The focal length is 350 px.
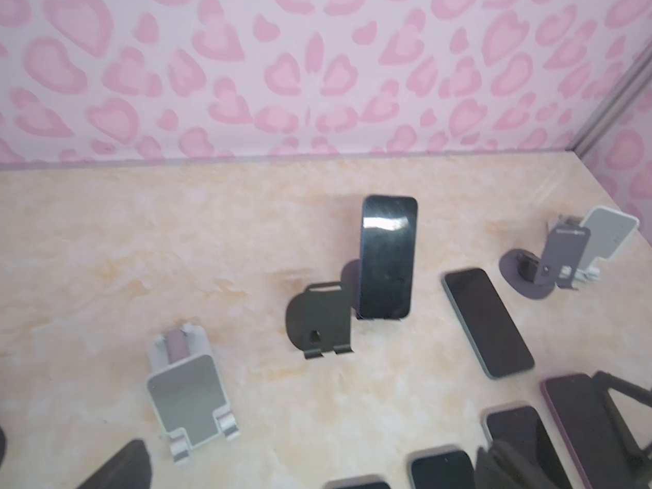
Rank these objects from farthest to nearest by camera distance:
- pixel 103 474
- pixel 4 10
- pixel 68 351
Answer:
pixel 4 10
pixel 68 351
pixel 103 474

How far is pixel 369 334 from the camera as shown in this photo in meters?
0.450

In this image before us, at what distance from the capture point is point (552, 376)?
1.495ft

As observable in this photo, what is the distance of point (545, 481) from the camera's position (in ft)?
0.244

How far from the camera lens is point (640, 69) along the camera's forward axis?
0.658 metres

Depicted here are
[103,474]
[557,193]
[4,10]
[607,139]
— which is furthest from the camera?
[607,139]

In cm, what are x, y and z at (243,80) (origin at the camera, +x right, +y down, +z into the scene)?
(-12.7, -23.2, 53.6)

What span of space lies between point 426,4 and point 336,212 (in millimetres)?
302

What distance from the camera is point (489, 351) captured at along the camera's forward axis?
0.453 meters

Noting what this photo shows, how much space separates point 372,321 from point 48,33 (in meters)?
0.539

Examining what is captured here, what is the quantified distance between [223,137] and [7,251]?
340 mm

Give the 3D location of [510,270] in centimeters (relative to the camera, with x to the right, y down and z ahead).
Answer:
(28.4, 3.9, 54.7)

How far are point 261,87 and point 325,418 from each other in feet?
1.496

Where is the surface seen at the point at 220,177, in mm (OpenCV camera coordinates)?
(-176, -102, 573)

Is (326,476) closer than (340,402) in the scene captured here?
Yes

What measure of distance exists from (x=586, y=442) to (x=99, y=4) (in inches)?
29.97

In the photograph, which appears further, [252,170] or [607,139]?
[607,139]

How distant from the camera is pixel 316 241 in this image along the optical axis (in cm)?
52.5

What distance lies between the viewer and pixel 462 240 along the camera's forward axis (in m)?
0.570

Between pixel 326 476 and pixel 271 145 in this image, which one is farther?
pixel 271 145

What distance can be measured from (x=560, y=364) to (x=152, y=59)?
2.224 feet

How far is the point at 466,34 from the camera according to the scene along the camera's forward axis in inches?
21.99

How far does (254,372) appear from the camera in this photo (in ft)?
1.313
